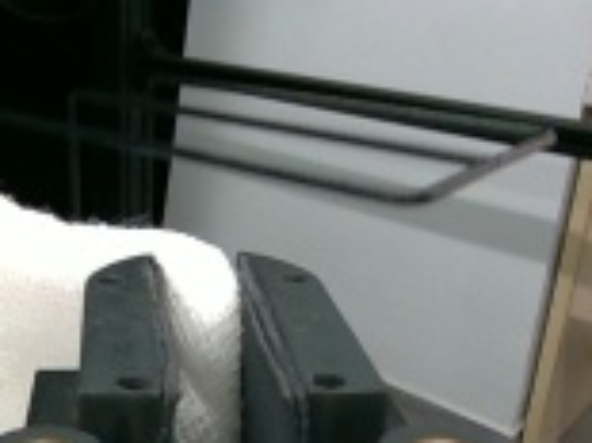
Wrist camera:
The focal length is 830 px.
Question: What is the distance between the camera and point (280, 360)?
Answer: 87 mm

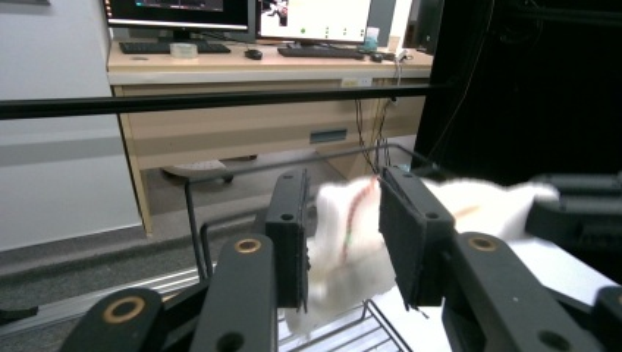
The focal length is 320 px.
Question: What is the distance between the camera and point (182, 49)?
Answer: 1221 mm

